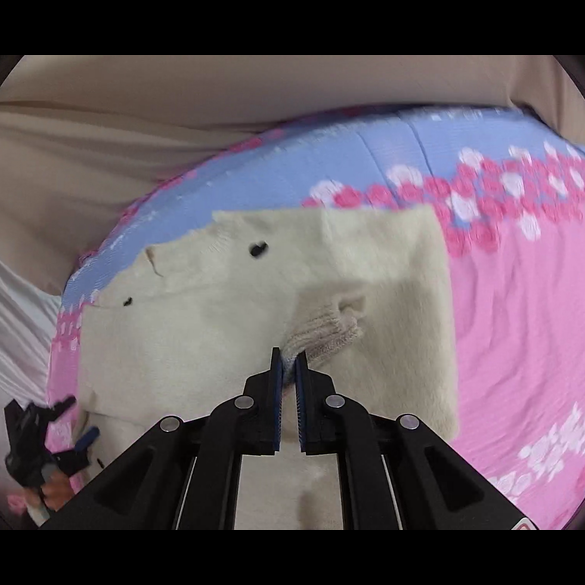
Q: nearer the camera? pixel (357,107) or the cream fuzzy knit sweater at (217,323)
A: the cream fuzzy knit sweater at (217,323)
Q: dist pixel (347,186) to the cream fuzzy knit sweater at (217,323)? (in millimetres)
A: 196 mm
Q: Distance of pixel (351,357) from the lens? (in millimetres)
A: 151 mm
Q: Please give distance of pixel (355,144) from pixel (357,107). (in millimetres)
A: 143 mm
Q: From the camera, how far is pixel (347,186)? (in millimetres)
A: 238 mm
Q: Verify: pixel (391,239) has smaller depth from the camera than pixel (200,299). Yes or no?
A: yes
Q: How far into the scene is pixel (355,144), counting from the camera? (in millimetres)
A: 254 mm
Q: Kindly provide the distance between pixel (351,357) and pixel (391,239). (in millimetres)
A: 95 mm
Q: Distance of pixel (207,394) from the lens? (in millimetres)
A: 189 mm
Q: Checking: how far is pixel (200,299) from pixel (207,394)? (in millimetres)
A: 100 mm
